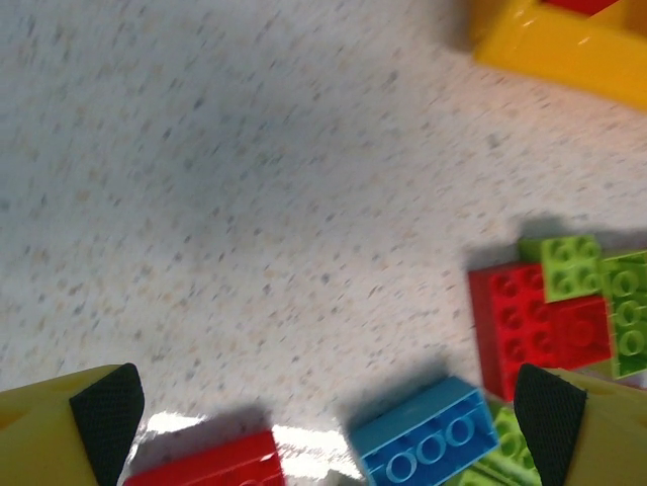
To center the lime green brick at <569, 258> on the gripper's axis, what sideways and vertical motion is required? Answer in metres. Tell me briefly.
You'd move 0.120 m right and 0.023 m down.

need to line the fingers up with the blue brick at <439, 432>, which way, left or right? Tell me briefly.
My answer: right.

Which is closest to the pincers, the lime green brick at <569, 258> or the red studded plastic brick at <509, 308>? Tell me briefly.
It's the red studded plastic brick that's closer.

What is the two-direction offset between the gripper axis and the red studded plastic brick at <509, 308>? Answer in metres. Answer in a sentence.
It's 0.087 m right and 0.041 m down in the gripper's frame.

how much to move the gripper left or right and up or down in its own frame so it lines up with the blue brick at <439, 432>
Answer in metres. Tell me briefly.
Shift 0.051 m right and 0.087 m down.

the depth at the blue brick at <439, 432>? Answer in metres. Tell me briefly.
About 0.180 m from the camera.

